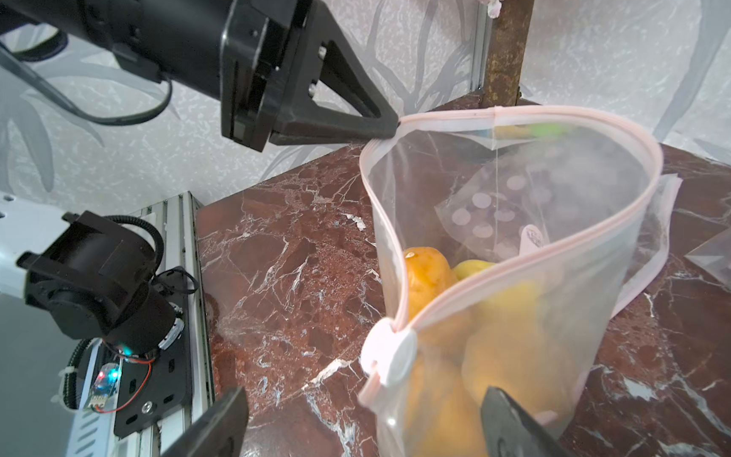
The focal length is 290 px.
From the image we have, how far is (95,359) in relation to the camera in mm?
331

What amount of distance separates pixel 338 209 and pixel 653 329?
1.275 ft

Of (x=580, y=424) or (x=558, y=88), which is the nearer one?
(x=580, y=424)

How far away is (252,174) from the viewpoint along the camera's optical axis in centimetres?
62.4

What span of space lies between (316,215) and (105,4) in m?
0.35

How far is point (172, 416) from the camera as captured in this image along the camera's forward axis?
27.4cm

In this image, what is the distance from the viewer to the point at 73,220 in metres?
0.25

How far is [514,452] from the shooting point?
74 millimetres

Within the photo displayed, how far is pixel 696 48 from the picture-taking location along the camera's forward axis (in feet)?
1.35

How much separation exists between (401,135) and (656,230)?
0.33m

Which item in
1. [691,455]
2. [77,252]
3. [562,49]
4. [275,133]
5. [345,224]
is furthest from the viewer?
[562,49]

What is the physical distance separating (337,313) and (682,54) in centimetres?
59.9

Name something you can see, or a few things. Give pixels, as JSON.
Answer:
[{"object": "white slider", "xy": [391, 351]}]

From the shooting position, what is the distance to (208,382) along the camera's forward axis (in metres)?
0.30

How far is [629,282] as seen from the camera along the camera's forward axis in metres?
0.28

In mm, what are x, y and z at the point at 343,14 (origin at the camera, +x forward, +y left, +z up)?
(547, 41, 374)

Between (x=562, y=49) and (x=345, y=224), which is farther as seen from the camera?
(x=562, y=49)

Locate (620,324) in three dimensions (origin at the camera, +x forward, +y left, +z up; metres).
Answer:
(0.275, -0.245, -0.086)
